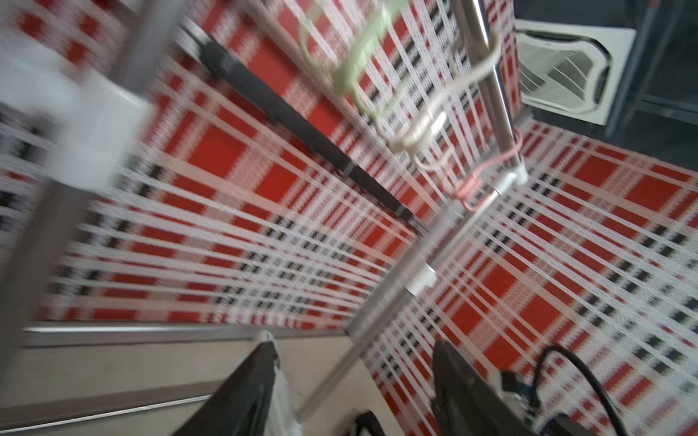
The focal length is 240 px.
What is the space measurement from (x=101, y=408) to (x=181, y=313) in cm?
20.7

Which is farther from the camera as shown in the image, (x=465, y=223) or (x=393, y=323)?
(x=393, y=323)

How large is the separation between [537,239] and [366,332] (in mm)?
580

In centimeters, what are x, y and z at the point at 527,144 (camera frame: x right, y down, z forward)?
(55.5, -21.1, 78.1)

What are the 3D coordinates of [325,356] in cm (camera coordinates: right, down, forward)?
(-7.8, 38.7, 71.7)

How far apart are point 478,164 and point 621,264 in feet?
1.395

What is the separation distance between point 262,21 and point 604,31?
2346 millimetres

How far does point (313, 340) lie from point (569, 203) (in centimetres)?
81.1

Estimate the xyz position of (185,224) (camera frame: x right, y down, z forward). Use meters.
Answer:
(-0.294, 0.014, 0.430)

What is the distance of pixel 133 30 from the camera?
0.342 ft

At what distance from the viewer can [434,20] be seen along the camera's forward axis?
45.9cm

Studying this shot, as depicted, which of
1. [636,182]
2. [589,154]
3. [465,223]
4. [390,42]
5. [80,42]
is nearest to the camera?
[80,42]

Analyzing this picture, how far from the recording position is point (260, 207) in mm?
492

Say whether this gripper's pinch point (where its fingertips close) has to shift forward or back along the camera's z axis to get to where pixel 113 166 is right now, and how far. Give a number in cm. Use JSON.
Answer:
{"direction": "forward", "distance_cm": 2.6}

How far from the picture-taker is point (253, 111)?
0.382 meters

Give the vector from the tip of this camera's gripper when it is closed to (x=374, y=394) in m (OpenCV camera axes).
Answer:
(0.066, 0.449, 0.635)

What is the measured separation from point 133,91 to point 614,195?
921 mm

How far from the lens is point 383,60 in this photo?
447 mm

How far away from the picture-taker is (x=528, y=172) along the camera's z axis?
75.6 centimetres

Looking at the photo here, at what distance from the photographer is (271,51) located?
0.349m

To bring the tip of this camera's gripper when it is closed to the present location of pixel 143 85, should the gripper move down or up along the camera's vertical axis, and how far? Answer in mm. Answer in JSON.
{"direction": "up", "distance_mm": 107}

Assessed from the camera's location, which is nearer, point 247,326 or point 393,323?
point 247,326

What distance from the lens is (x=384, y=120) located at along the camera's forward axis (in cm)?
52.5

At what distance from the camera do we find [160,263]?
0.446 metres

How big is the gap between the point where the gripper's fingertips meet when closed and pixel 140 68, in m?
0.148

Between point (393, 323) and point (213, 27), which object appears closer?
point (213, 27)

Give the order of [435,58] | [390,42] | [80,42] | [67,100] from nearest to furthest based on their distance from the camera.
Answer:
[67,100] → [80,42] → [390,42] → [435,58]
